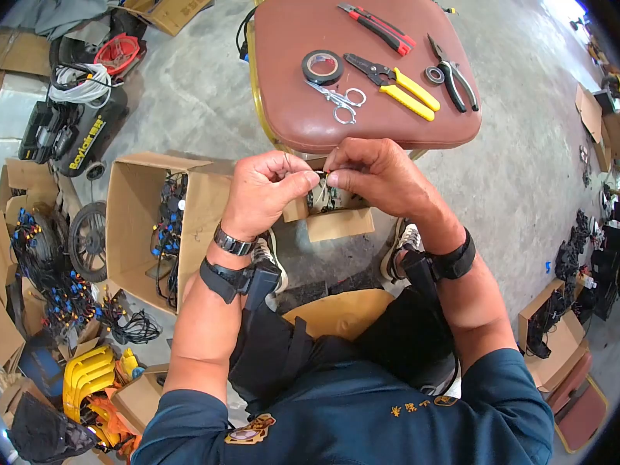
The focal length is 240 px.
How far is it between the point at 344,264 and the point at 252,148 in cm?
51.4

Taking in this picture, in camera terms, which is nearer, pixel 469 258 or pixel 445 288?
pixel 469 258

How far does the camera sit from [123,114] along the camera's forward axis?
2.471 feet

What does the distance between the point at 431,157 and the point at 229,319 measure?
2.570 feet

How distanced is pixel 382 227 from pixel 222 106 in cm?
72.4

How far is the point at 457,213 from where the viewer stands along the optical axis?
76.5 centimetres

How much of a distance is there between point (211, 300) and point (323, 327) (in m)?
0.326

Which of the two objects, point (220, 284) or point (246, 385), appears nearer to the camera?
point (220, 284)

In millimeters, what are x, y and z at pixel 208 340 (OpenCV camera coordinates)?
(-137, 148, 281)

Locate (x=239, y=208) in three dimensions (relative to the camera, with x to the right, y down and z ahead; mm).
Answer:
(-75, -26, 246)

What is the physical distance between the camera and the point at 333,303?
21.54 inches

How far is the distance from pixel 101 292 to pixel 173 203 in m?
0.674

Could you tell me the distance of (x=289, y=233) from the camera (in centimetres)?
81.2

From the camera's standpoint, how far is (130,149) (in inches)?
31.54

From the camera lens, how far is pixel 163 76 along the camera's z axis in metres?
0.736

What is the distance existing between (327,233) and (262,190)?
1.506 feet

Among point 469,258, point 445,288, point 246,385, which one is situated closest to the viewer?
point 469,258

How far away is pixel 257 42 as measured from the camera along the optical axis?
305 millimetres

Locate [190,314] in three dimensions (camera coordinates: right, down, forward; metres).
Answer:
(-0.159, 0.111, 0.278)

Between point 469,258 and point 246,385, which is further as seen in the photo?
point 246,385

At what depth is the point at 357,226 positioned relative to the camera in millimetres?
677

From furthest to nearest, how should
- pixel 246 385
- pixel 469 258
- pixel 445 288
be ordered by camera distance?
pixel 246 385
pixel 445 288
pixel 469 258

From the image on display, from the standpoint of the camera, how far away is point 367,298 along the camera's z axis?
52.7 centimetres
